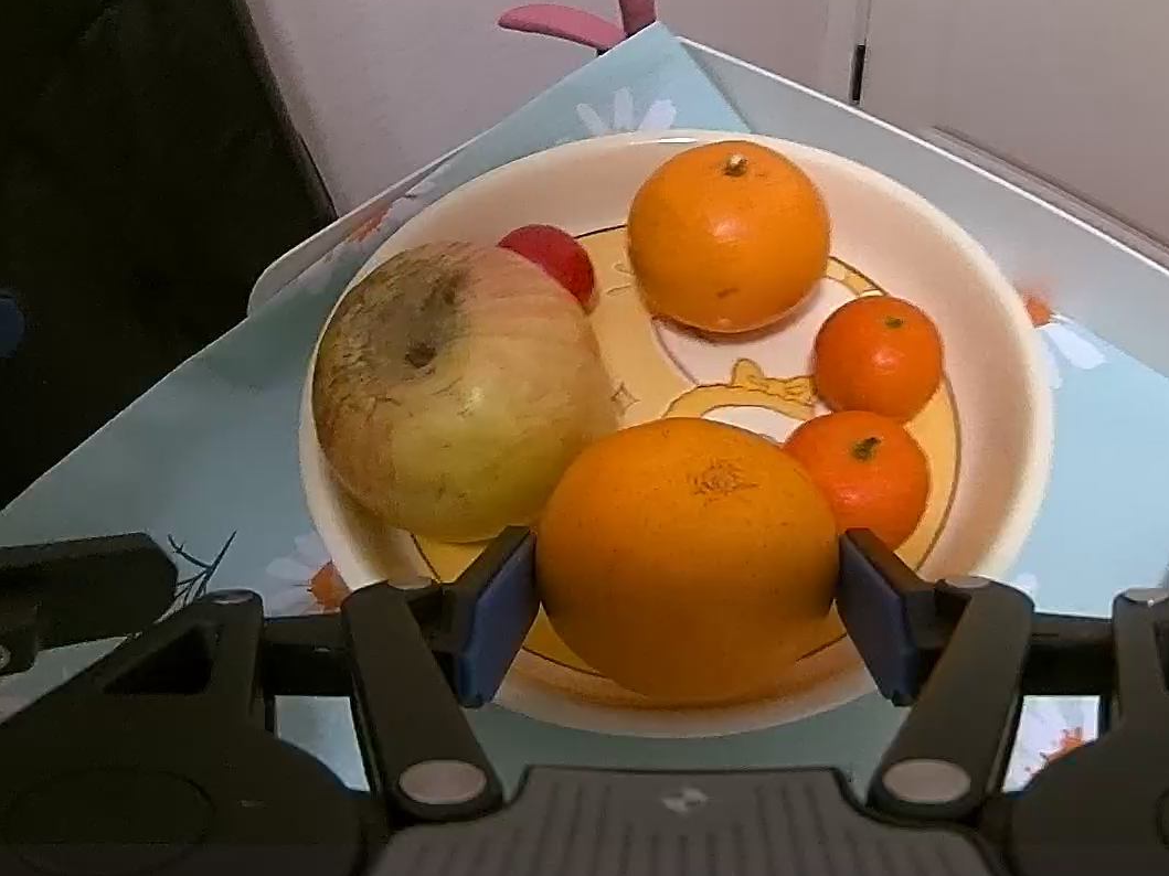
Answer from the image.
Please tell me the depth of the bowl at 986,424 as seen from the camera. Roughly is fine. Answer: 214 mm.
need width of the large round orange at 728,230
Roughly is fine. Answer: 58 mm.
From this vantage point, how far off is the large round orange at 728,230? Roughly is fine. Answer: 225 mm.
